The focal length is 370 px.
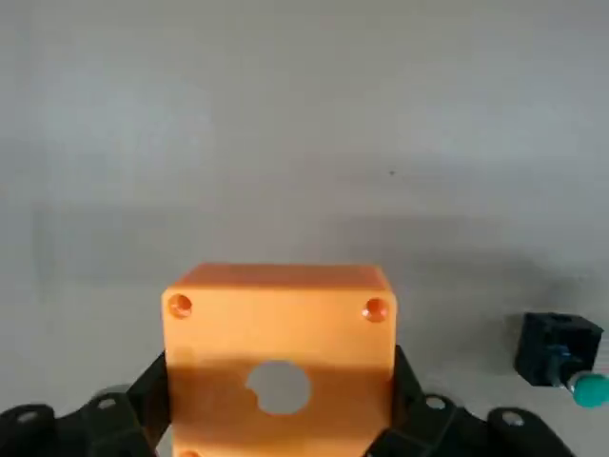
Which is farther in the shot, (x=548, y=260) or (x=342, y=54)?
(x=548, y=260)

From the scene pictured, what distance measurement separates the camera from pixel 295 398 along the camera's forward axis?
0.44m

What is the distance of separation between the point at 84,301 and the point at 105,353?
65mm

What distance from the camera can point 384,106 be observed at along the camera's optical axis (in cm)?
37.2

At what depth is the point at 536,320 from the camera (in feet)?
1.37

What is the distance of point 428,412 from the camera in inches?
3.72

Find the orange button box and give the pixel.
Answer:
[280, 361]

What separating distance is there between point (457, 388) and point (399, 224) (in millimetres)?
223

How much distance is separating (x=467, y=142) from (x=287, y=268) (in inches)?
12.34

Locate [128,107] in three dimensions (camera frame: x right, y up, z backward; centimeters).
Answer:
(-17.2, 12.3, -35.7)

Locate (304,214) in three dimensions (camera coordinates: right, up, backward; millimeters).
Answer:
(-1, 20, -391)

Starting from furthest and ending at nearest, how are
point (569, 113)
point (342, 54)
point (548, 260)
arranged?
1. point (548, 260)
2. point (569, 113)
3. point (342, 54)

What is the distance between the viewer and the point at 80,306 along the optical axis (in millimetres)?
397

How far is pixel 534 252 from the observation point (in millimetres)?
417

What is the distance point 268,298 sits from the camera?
119 millimetres

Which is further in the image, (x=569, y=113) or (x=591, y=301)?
(x=591, y=301)

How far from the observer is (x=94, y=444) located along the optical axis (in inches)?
3.10

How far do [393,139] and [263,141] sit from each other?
0.438 feet
